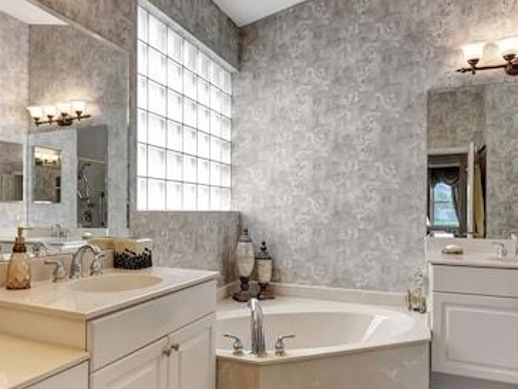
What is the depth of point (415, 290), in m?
2.872
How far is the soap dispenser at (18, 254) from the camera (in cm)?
155.1
